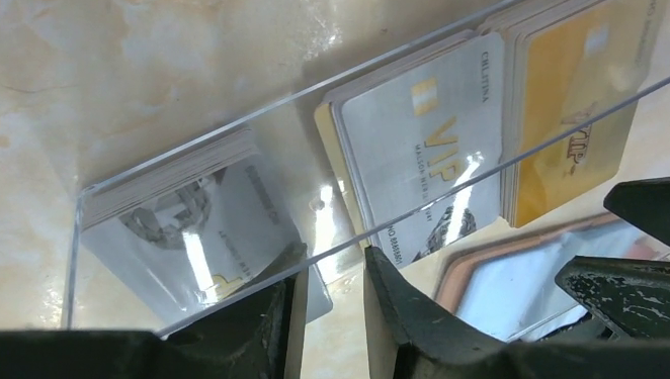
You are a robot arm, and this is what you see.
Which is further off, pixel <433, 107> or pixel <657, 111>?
Pixel <657, 111>
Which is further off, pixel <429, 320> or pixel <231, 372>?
Pixel <429, 320>
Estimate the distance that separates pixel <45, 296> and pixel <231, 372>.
12.7 centimetres
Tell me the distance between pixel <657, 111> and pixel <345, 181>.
18.2 centimetres
